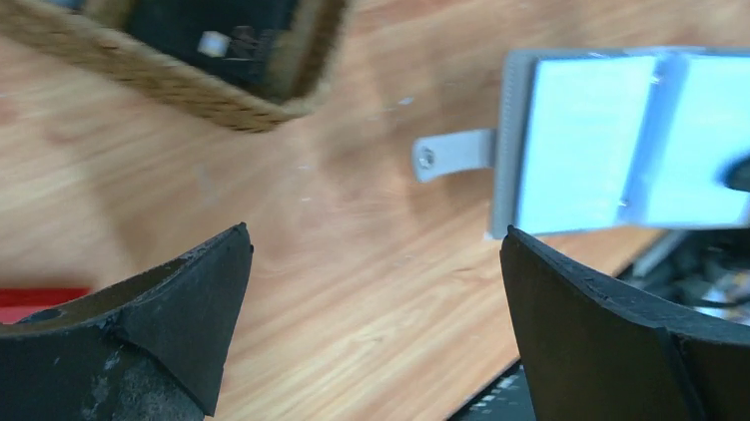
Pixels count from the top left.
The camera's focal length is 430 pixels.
Would lining up on the brown woven tray at column 80, row 37 mean heading right? Answer: No.
How far forward, along the gripper's axis, is the brown woven tray at column 80, row 37 from the tips of the jaws (cm)? Answer: 6 cm along the approach axis.
